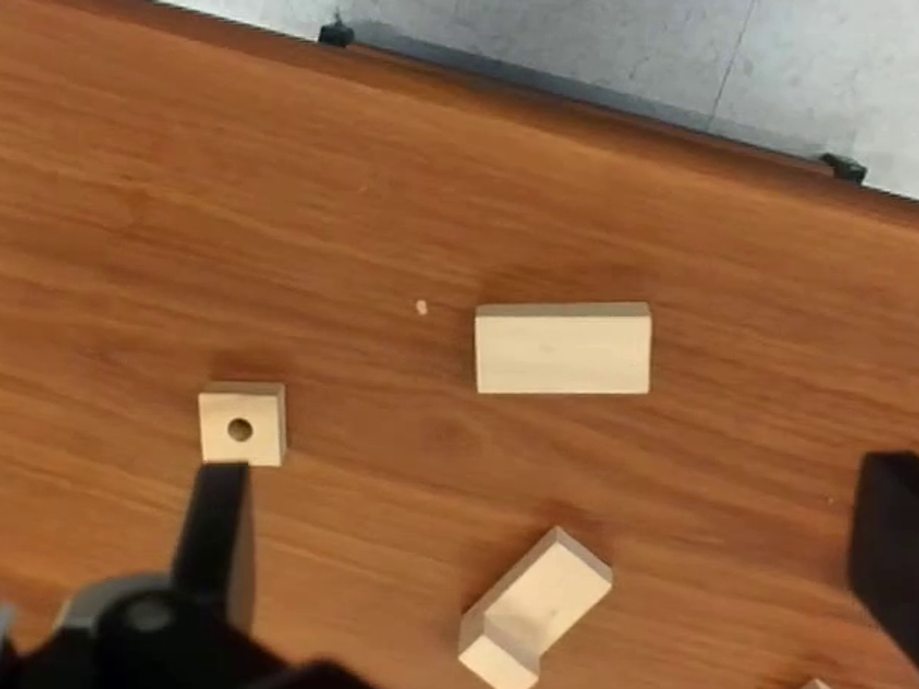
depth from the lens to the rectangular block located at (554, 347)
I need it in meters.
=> About 0.377m from the camera.
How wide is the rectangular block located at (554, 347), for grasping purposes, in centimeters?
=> Looks like 3.1cm.
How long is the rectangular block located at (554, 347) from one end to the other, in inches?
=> Roughly 2.3in at its longest.
